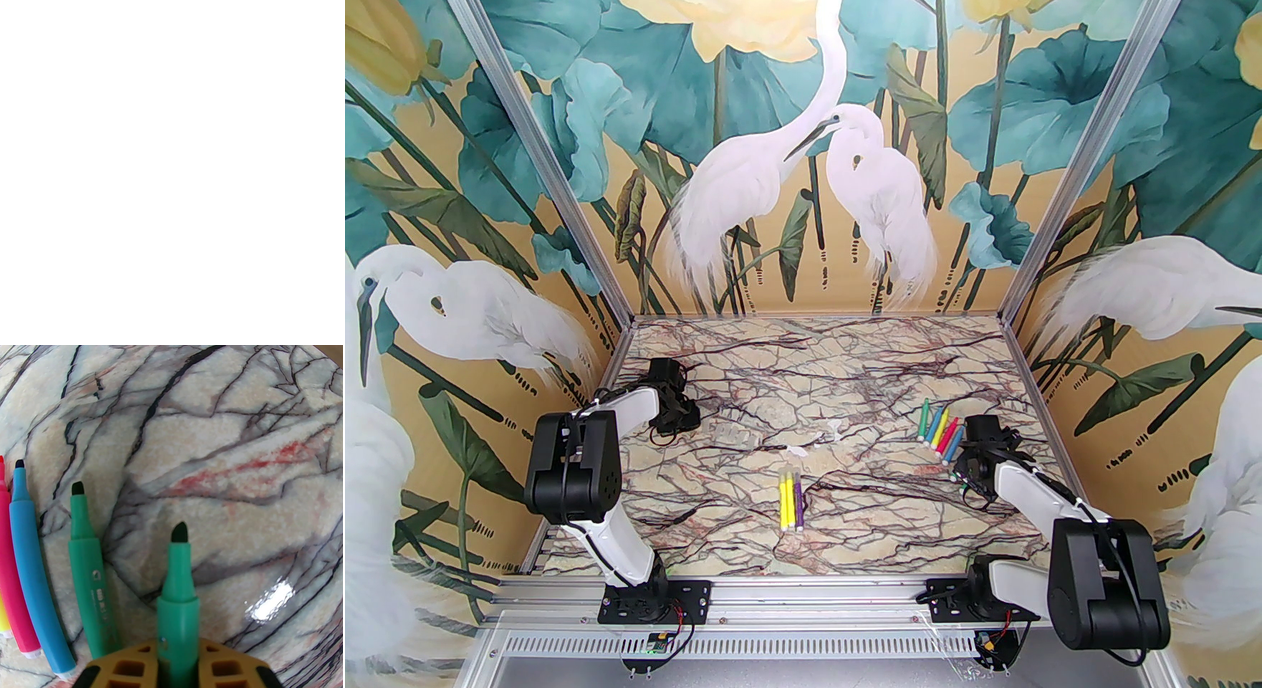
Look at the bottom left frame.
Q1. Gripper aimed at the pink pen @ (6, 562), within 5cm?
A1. no

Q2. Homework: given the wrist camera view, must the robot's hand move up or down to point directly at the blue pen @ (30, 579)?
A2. up

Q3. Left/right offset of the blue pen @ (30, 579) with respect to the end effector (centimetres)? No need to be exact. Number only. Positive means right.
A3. -7

